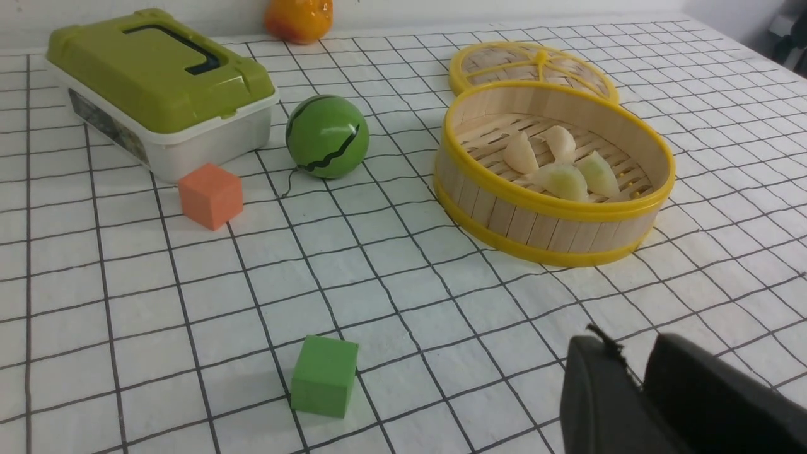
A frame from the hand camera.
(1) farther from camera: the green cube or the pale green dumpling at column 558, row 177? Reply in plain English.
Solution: Between the green cube and the pale green dumpling at column 558, row 177, the greater distance from the camera belongs to the pale green dumpling.
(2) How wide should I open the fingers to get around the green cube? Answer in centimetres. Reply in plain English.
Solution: The green cube is approximately 3.6cm in width.
